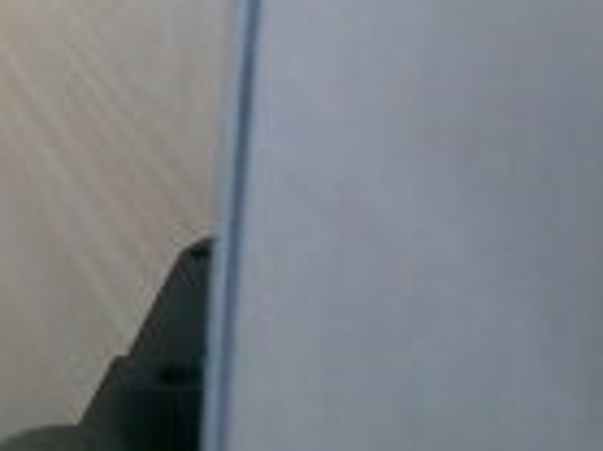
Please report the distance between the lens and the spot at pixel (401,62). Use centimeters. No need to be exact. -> 6 cm
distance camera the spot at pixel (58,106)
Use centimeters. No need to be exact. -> 28 cm
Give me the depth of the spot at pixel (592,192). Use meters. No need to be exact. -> 0.06 m
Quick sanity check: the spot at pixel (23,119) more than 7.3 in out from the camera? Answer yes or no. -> yes
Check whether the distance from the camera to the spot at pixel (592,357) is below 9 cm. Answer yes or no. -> yes
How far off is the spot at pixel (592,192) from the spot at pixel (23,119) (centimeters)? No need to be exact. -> 24 cm
